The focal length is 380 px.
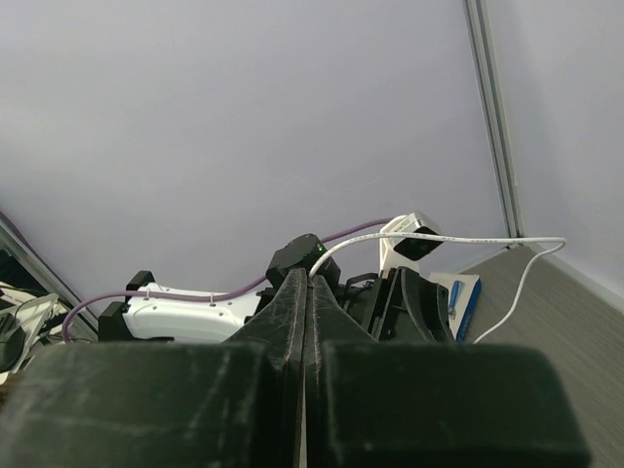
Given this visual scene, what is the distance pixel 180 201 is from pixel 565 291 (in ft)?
2.693

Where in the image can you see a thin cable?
(487, 240)

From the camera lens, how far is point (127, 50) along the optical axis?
2.195ft

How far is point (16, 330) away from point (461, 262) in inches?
40.14

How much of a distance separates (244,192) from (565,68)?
623mm

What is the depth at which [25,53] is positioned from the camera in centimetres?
64.5

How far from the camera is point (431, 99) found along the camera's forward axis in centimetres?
80.6

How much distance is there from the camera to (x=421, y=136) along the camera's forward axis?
0.837 metres

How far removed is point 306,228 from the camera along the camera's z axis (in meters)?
0.887

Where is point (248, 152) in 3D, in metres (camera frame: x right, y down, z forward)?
(-0.135, -0.167, 0.787)

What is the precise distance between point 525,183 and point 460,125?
206mm

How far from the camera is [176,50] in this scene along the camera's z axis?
2.240 feet

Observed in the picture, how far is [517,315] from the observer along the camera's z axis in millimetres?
776

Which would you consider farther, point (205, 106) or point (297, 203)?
point (297, 203)

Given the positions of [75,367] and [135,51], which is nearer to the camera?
[75,367]

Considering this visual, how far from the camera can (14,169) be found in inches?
28.40

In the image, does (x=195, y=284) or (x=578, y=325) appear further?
(x=195, y=284)

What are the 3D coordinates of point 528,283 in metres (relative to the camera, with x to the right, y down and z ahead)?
(0.471, 0.109, 0.829)
